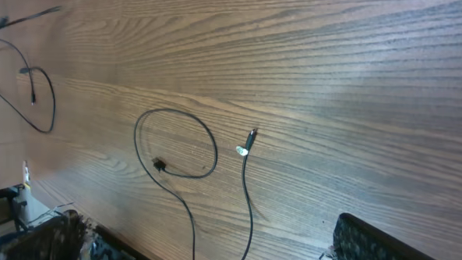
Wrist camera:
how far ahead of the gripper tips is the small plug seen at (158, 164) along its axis 335 millimetres or so.
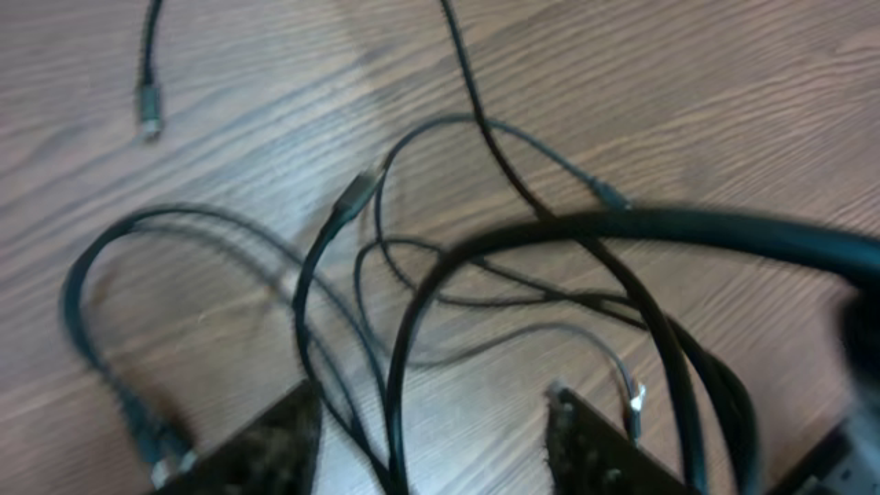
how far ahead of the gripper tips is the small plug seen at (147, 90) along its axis 194 millimetres or so.
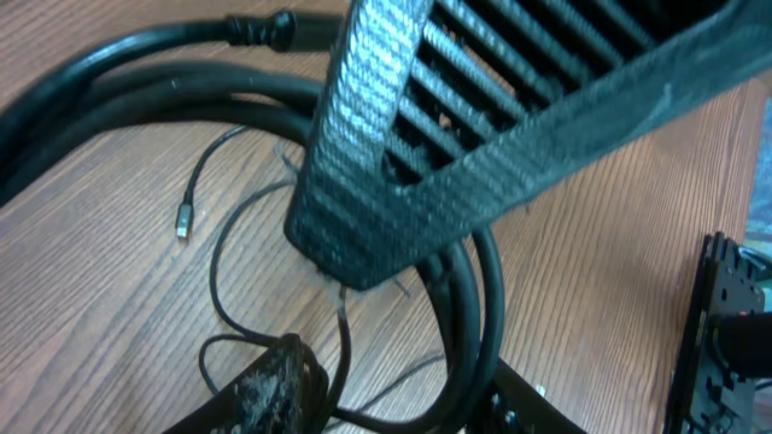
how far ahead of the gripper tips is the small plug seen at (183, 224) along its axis 220 millimetres or so.
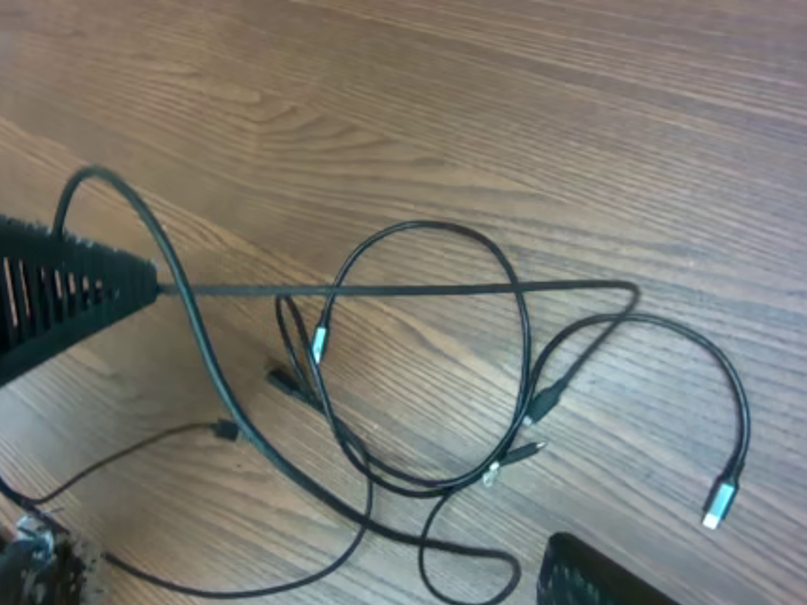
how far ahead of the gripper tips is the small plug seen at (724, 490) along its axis 222 millimetres or so.
